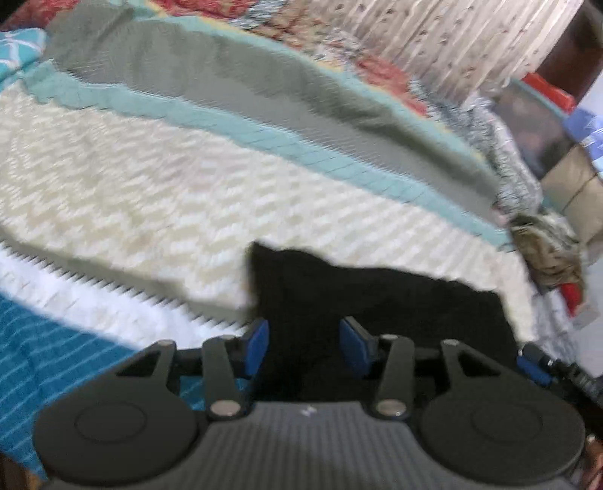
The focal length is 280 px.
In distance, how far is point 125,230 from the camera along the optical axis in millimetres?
232

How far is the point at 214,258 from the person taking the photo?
271 mm

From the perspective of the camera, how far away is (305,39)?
0.75m

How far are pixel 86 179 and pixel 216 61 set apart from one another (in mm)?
428

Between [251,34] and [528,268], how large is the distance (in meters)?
0.97

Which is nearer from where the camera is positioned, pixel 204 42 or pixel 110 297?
pixel 110 297

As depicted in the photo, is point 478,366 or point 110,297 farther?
point 110,297

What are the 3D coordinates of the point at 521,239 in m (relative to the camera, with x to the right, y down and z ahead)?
(0.619, -0.053, 0.637)

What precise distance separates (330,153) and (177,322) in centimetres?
42.2

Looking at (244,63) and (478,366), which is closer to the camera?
(478,366)

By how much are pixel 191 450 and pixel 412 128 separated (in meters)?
0.78

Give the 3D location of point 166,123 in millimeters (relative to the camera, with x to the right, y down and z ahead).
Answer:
(-223, -214, 366)

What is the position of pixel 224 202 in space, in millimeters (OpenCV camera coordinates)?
(-99, -67, 322)

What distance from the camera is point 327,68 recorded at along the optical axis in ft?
1.90

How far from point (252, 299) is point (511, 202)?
95.2cm

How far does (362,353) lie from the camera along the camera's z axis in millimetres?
103

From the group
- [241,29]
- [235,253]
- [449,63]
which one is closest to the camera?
[235,253]

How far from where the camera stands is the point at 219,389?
0.217ft

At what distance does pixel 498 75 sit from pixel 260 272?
169.6 centimetres

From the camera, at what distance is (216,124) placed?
1.363ft

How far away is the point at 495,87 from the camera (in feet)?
3.54

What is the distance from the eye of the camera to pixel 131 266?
0.22 metres

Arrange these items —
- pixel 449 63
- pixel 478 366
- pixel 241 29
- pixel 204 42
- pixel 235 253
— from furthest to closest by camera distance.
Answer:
pixel 449 63, pixel 241 29, pixel 204 42, pixel 235 253, pixel 478 366
